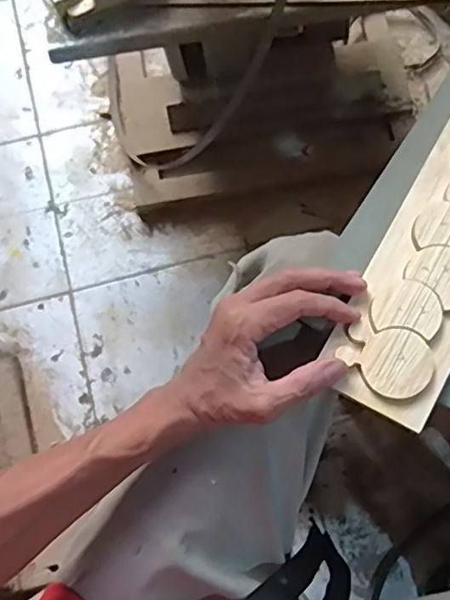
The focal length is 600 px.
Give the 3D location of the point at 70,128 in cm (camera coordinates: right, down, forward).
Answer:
(-26.5, -29.7, 112.0)

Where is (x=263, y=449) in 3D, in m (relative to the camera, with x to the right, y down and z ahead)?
(0.028, 0.107, 0.415)

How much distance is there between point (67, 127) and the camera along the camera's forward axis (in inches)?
44.16

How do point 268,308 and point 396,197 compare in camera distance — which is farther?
point 396,197

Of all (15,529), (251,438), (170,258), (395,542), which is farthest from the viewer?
(170,258)

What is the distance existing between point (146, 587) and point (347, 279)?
9.77 inches

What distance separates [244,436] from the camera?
1.339ft

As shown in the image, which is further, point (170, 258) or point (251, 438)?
point (170, 258)

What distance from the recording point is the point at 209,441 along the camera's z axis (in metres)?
0.408

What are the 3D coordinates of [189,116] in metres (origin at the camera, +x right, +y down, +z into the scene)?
(-0.054, -0.297, 1.022)

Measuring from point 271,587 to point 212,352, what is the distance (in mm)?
190

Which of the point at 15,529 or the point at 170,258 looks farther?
the point at 170,258

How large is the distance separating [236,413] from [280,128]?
2.533 feet

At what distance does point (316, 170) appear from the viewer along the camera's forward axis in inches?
40.43

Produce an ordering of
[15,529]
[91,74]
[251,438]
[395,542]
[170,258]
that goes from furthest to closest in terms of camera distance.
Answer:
[91,74], [170,258], [395,542], [251,438], [15,529]

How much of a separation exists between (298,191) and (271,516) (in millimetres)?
685

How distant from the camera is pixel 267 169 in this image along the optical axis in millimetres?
1040

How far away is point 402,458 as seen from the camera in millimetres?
874

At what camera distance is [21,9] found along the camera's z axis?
47.72 inches

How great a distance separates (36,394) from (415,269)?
28.44 inches

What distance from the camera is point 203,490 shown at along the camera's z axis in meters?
0.404

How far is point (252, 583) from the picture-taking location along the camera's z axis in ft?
1.382

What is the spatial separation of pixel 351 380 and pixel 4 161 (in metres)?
0.917
